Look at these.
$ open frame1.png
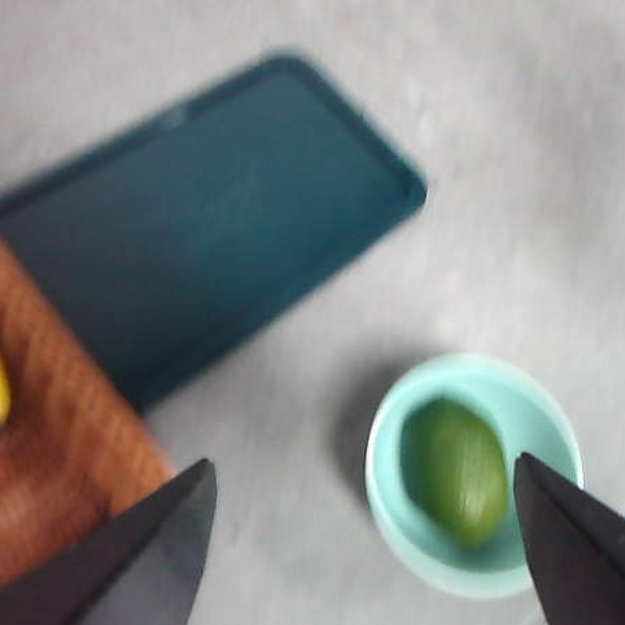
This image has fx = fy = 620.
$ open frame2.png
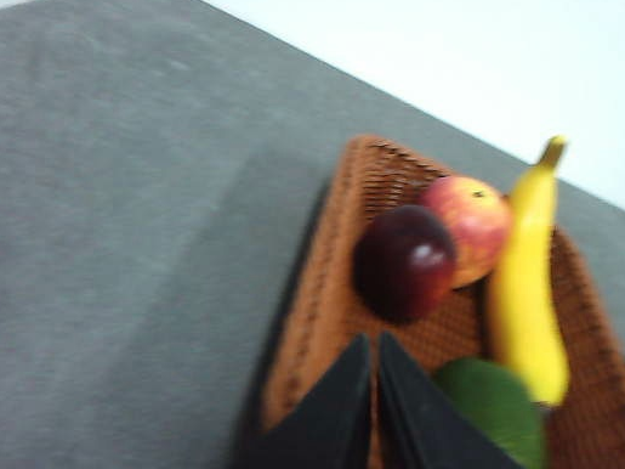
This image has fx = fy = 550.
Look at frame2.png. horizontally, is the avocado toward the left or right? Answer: Right
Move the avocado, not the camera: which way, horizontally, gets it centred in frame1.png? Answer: Left
